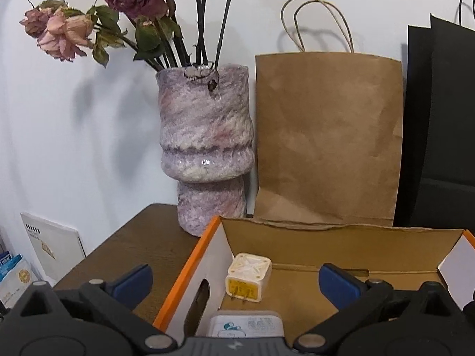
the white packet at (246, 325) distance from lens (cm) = 19.0
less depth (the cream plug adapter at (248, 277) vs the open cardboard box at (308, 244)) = cream plug adapter
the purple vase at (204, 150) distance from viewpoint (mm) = 313
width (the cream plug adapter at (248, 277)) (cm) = 4.2
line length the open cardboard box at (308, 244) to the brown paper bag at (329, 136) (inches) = 5.5
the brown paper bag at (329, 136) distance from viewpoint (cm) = 31.5
